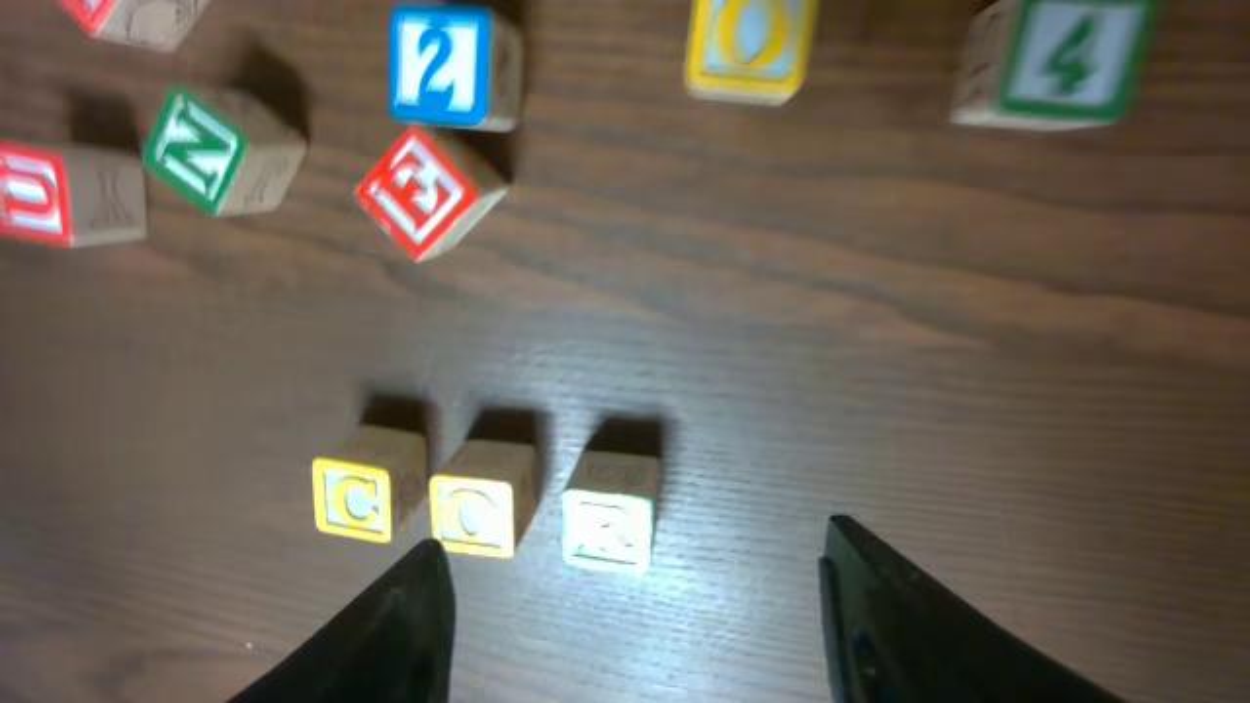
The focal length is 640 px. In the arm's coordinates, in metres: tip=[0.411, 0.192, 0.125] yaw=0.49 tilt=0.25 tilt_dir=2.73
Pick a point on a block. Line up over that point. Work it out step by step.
Block: at (454, 40)
Going straight down, the gripper lands at: (680, 361)
Offset right in the image ~ -0.063 m
Offset up in the image ~ 0.099 m
Image right, in the arm's axes = (cos(yaw), sin(yaw)) = (cos(0.49), sin(0.49)) = (0.882, 0.471)
Image up, in the arm's axes = (-sin(yaw), cos(yaw)) = (-0.471, 0.882)
Move = offset right * image right + offset up * image up = -0.063 * (0.882, 0.471) + 0.099 * (-0.471, 0.882) = (-0.102, 0.058) m
Target = tip + move = (0.411, 0.192) + (-0.102, 0.058) = (0.309, 0.250) m
Length of the move = sqrt((-0.102)**2 + 0.058**2) = 0.117 m
Lined up to begin with (within 0.02 m)? 0.117 >= 0.02, so no
